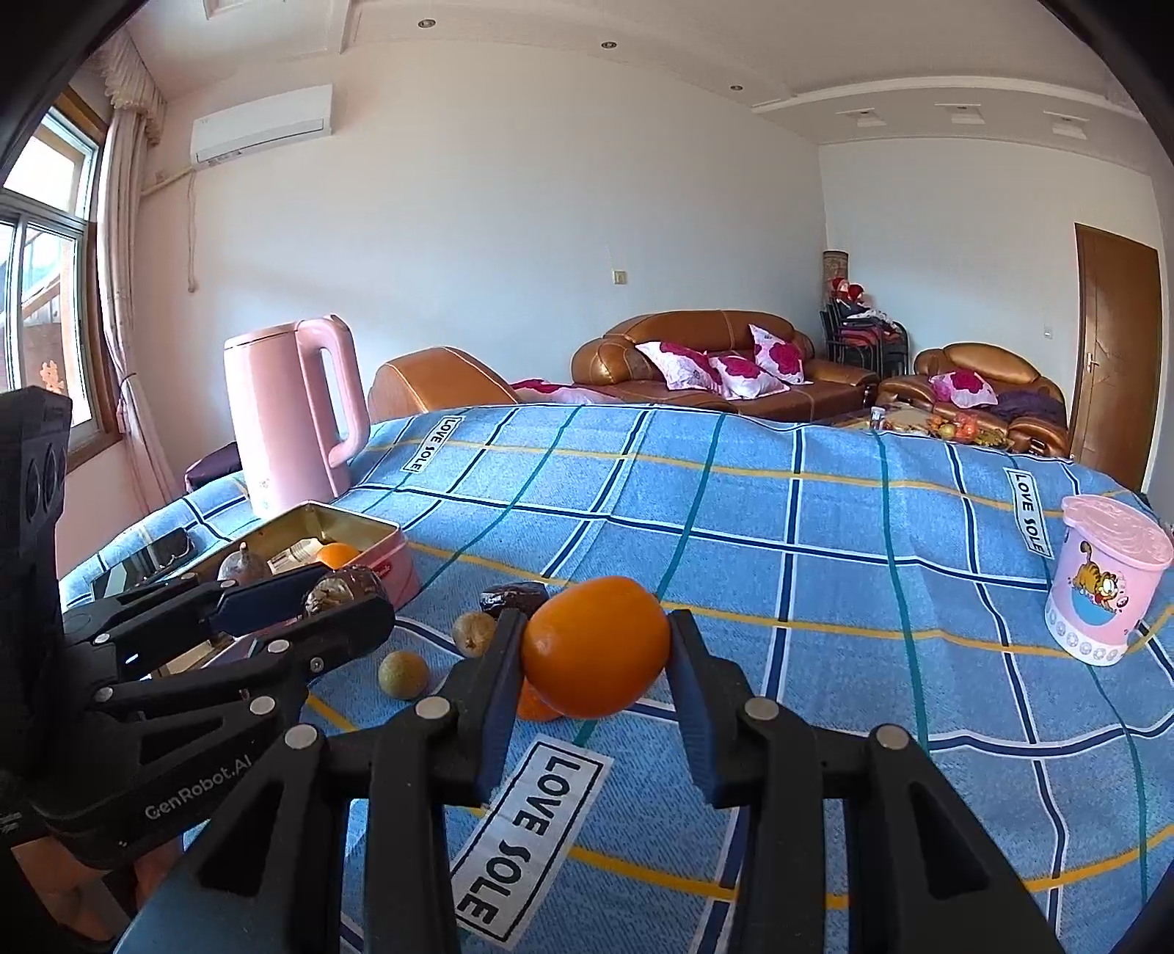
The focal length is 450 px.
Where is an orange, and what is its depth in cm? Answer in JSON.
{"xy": [596, 641], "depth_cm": 10.1}
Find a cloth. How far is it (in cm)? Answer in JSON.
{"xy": [866, 574], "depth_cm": 26.0}
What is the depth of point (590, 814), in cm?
14.6
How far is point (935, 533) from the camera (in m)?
0.275
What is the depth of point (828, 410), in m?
2.549
